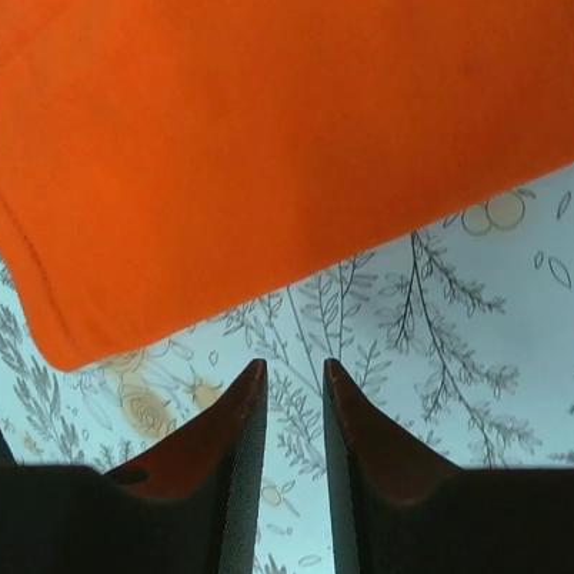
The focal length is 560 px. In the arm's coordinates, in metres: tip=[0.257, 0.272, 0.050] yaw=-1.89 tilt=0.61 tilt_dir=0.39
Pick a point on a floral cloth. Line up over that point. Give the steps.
Floral cloth: pixel (566, 324)
Spot straight below the gripper: (342, 315)
Offset right in the image: about 0.065 m
Offset up in the image: about 0.011 m
Image right, in the arm's axes = (cos(yaw), sin(yaw)) = (cos(-1.89), sin(-1.89)) = (-0.314, -0.949)
Image up, in the arm's axes = (-sin(yaw), cos(yaw)) = (0.949, -0.314)
Move = offset right * image right + offset up * image up = 0.065 * (-0.314, -0.949) + 0.011 * (0.949, -0.314) = (-0.010, -0.065) m
New position = tip + move = (0.257, 0.272) + (-0.010, -0.065) = (0.247, 0.207) m
Distance to move = sqrt((-0.010)^2 + (-0.065)^2) = 0.066 m
Lined up to begin with (within 0.02 m)? 0.066 >= 0.02, so no
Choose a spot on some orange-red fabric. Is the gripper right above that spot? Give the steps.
Orange-red fabric: pixel (173, 129)
Spot straight below the gripper: (342, 315)
Offset right in the image: about -0.055 m
Offset up in the image: about 0.055 m
Image right, in the arm's axes = (cos(yaw), sin(yaw)) = (cos(-1.89), sin(-1.89)) = (-0.314, -0.949)
Image up, in the arm's axes = (-sin(yaw), cos(yaw)) = (0.949, -0.314)
Move = offset right * image right + offset up * image up = -0.055 * (-0.314, -0.949) + 0.055 * (0.949, -0.314) = (0.069, 0.035) m
New position = tip + move = (0.257, 0.272) + (0.069, 0.035) = (0.326, 0.307) m
Distance to move = sqrt(0.069^2 + 0.035^2) = 0.077 m
Lined up (within 0.02 m)? 0.077 >= 0.02, so no
